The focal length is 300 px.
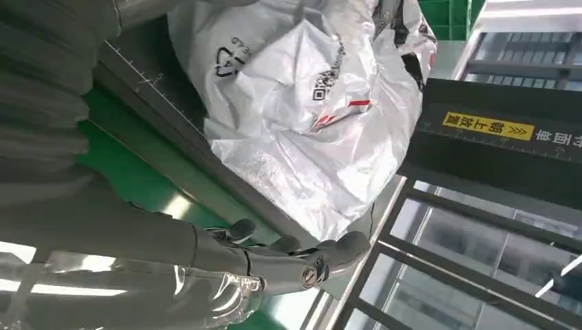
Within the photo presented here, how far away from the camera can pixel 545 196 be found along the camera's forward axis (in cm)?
28.4

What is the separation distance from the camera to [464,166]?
332 millimetres

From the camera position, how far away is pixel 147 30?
0.619ft

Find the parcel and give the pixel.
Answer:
(309, 104)

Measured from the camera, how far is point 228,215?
0.330 metres

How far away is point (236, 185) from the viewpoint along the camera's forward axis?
0.957ft

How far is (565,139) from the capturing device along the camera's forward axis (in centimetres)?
29.5

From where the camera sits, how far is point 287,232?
0.384 meters

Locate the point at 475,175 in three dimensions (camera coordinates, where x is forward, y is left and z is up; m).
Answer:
(0.325, -0.202, -0.009)

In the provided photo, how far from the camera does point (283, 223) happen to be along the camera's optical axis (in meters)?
0.371
